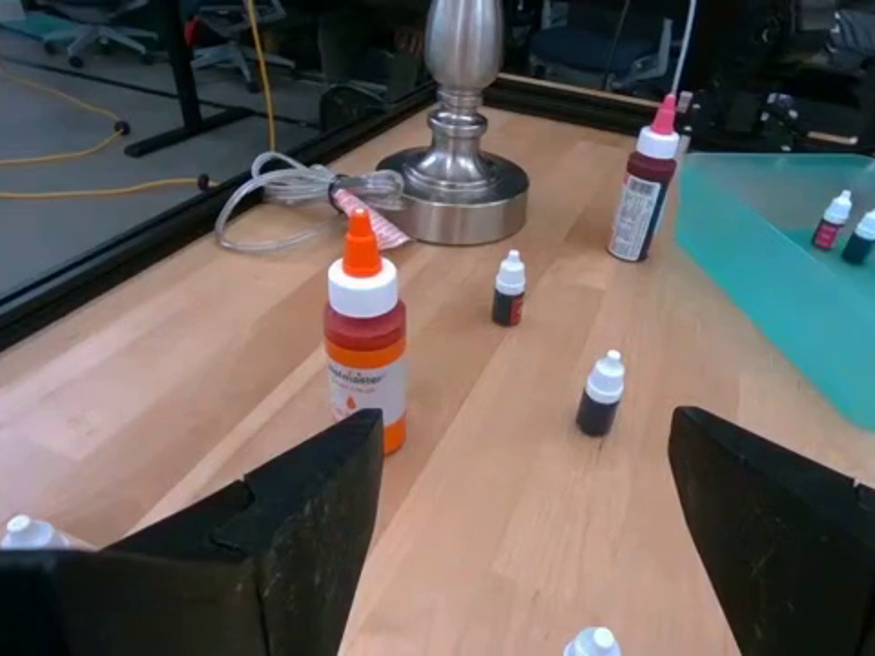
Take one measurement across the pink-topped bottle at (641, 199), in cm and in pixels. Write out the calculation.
Actual span ≈ 11.9 cm
Opposite edges: (626, 258), (670, 95)
Apparent span = √((670 - 626)² + (258 - 95)²) = 169 px
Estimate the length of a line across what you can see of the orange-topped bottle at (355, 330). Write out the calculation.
Actual span ≈ 3.3 cm
Opposite edges: (325, 330), (405, 330)
Apparent span = 405 - 325 = 80 px
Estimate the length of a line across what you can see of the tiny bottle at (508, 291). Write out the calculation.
Actual span ≈ 4.9 cm
Opposite edges: (505, 325), (513, 249)
Apparent span = √((513 - 505)² + (325 - 249)²) = 76 px
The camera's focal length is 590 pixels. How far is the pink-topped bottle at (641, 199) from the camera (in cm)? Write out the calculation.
Depth = focal length × actual span / apparent span = 590 × 11.9 / 169 = 41.5 cm
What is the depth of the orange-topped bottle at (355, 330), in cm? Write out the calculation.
Depth = focal length × actual span / apparent span = 590 × 3.3 / 80 = 24.3 cm
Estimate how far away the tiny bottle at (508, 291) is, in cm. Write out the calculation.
Depth = focal length × actual span / apparent span = 590 × 4.9 / 76 = 38.0 cm
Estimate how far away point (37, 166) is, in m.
2.56
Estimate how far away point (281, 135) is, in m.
3.14
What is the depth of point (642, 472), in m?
0.29
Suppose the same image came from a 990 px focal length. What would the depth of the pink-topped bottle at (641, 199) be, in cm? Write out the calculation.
Depth = focal length × actual span / apparent span = 990 × 11.9 / 169 = 69.7 cm
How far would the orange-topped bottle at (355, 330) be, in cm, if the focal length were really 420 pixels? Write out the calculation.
Depth = focal length × actual span / apparent span = 420 × 3.3 / 80 = 17.3 cm
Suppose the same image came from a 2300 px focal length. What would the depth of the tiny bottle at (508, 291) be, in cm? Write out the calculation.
Depth = focal length × actual span / apparent span = 2300 × 4.9 / 76 = 148.3 cm
